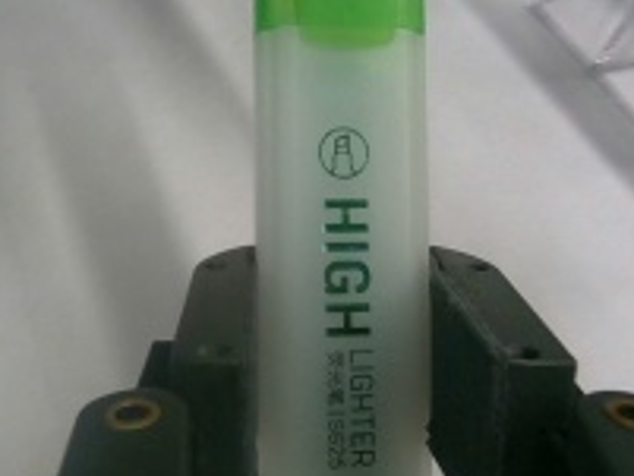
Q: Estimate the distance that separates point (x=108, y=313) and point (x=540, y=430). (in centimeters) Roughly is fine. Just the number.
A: 12
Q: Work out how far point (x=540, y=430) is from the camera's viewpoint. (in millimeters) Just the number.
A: 73
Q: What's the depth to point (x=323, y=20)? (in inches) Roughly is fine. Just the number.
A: 3
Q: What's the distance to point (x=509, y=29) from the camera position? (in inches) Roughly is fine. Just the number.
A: 10
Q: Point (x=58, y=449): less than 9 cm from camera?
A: no
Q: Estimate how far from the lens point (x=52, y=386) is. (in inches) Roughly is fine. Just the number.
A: 6
